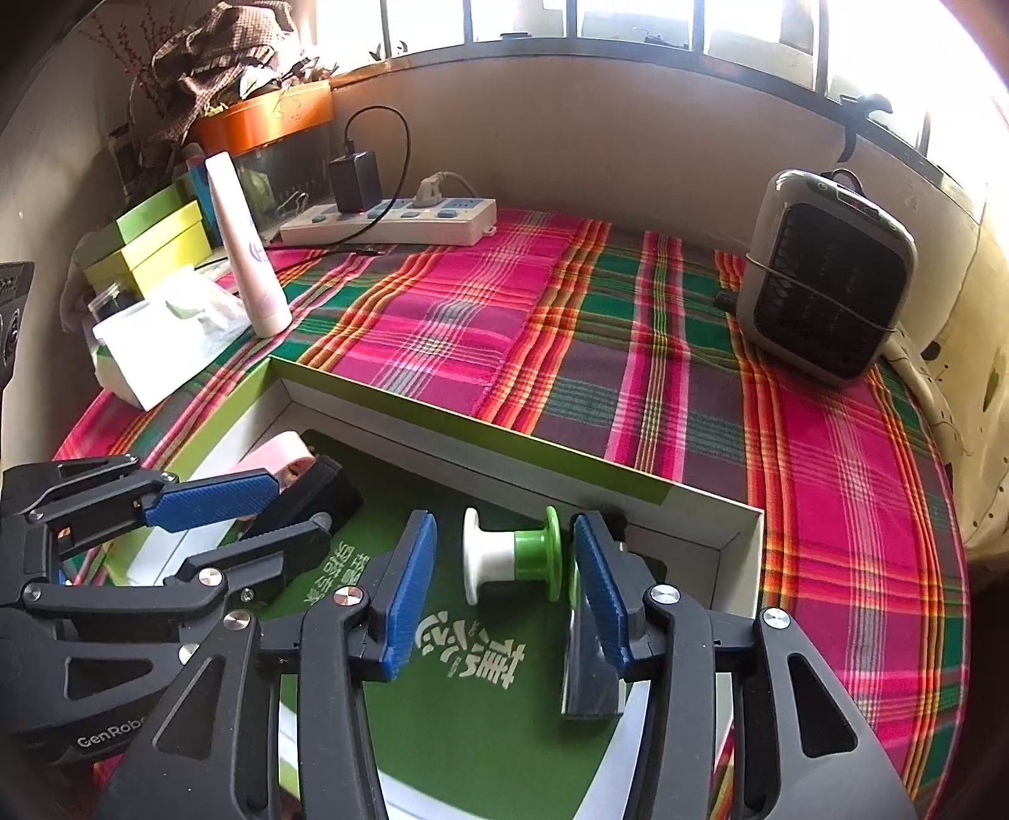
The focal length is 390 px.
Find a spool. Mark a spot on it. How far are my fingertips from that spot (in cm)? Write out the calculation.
Where the fingertips would meet: at (505, 530), depth ≈ 12.9 cm
Spool: at (523, 553), depth ≈ 12.3 cm
Forward = object depth - fingertip depth = 12.3 - 12.9 = -0.6 cm
Right of the fingertips ≈ 0.6 cm
Down from the fingertips ≈ 0.6 cm
Total distance = √(forward² + right² + down²) = √((-0.6)² + 0.6² + 0.6²) = 1.0 cm
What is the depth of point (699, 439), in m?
0.18
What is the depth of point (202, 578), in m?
0.08
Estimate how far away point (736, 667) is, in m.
0.06
